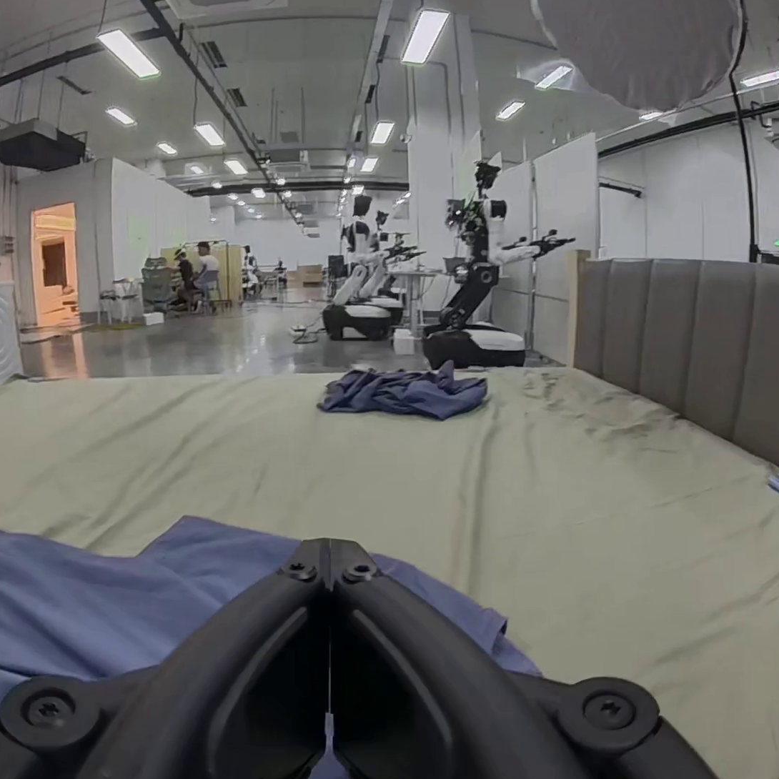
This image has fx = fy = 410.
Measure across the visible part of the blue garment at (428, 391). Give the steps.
Physical size ≈ 36.4 cm
Opposite edges: (321, 402), (486, 386)
Apparent size = √((486 − 321)² + (402 − 386)²) = 166 px
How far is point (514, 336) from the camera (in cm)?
260.3
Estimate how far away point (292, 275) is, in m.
7.185
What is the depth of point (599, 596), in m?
0.287
